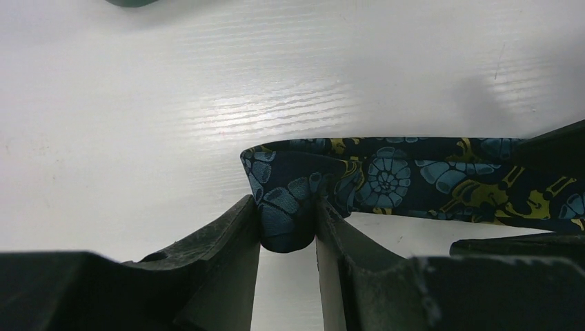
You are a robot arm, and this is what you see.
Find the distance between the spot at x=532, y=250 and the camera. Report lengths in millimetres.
Its depth is about 117 mm.
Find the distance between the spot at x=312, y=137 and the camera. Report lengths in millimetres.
Its depth is about 205 mm.
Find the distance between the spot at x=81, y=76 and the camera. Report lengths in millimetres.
Its depth is about 208 mm.
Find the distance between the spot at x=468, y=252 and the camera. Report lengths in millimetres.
Its depth is about 144 mm.
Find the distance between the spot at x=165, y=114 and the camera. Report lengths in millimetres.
Its depth is about 208 mm.
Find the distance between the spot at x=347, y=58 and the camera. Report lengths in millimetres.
Its depth is about 199 mm.
